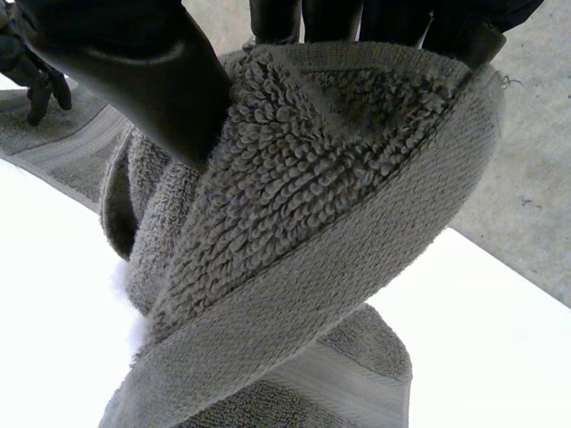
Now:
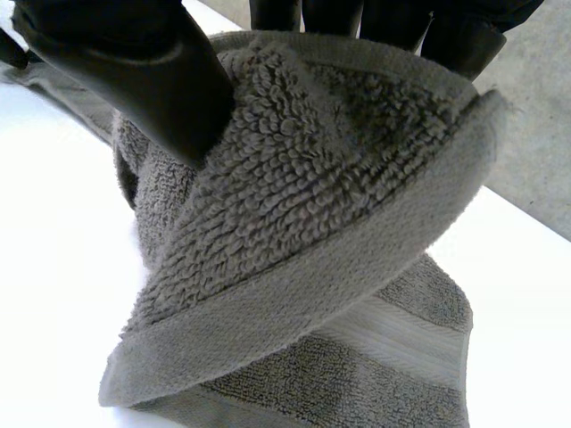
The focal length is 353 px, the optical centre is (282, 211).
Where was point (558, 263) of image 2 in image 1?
[505, 295]
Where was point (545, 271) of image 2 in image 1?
[494, 303]
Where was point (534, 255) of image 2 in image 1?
[484, 288]
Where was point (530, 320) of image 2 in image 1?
[478, 354]
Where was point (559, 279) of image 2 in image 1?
[506, 311]
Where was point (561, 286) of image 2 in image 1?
[508, 318]
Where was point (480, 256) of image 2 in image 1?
[434, 291]
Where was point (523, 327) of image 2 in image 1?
[472, 361]
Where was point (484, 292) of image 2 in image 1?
[437, 328]
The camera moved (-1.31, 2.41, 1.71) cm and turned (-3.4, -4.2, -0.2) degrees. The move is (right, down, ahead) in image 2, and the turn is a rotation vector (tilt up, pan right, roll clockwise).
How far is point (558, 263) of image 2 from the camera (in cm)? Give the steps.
In image 1: (505, 295)
Lens distortion: small
With the camera's turn undone = (505, 295) rotated by (3.4, 4.2, 0.2) degrees = (540, 278)
Parallax in x = 540 - 558 = -18 px
Pixels from centre = 540 - 282 = 258 px
Depth = (focal length × move right - pixels from centre × move ahead) / parallax = (353 × (-1.31) - 258 × 1.71) / (-18) = (-462.43 - 441.18) / (-18) = -903.61 / (-18) = 50.2 cm
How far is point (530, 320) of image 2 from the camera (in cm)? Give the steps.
In image 1: (478, 354)
Lens distortion: small
With the camera's turn undone = (478, 354) rotated by (3.4, 4.2, 0.2) degrees = (508, 337)
Parallax in x = 508 - 530 = -22 px
Pixels from centre = 508 - 282 = 226 px
Depth = (focal length × move right - pixels from centre × move ahead) / parallax = (353 × (-1.31) - 226 × 1.71) / (-22) = (-462.43 - 386.46) / (-22) = -848.89 / (-22) = 38.6 cm
